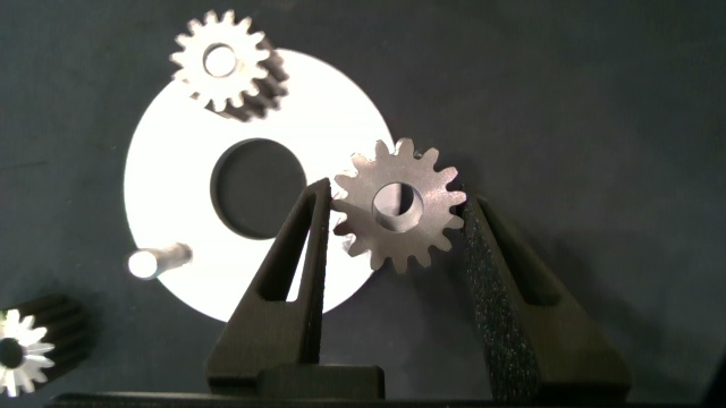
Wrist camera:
Question: What's the camera's distance to the surface at (549,73)? (in m) Leave out the unit.
Answer: 0.179

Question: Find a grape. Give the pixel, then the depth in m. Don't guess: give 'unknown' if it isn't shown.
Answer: unknown

